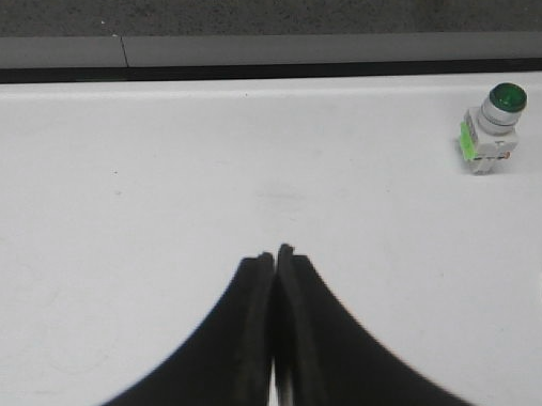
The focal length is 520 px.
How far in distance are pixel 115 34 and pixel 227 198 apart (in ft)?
0.514

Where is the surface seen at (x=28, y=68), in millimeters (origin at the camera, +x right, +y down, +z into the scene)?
(-216, -120, 465)

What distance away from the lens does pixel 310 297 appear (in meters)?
0.099

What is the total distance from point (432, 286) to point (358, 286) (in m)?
0.053

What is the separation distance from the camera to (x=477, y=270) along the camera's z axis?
15.35 inches

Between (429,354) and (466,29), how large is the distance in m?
0.262

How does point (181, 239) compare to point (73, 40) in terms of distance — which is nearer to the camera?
point (181, 239)

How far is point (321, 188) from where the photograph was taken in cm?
42.0

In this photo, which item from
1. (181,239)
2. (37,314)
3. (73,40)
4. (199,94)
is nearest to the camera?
(37,314)

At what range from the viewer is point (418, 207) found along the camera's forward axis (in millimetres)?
415

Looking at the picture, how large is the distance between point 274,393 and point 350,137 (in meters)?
0.233

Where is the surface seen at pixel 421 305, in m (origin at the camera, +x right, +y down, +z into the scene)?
(0.106, 0.071, 0.374)

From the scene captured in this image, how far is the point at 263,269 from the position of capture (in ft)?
0.378

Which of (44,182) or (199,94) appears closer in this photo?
(44,182)

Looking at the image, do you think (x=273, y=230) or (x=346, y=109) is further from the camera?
(x=346, y=109)

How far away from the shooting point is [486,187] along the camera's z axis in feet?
1.402

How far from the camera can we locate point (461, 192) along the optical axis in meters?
0.423

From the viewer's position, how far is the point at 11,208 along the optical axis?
39.6cm

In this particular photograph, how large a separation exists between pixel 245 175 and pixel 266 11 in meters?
0.130

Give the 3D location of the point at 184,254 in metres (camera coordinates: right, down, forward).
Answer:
(-0.063, 0.037, 0.384)

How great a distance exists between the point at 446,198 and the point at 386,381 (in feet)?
1.222

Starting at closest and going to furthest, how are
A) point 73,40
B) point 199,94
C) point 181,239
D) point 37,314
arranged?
point 37,314
point 181,239
point 73,40
point 199,94

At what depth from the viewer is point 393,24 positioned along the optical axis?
42.0 cm
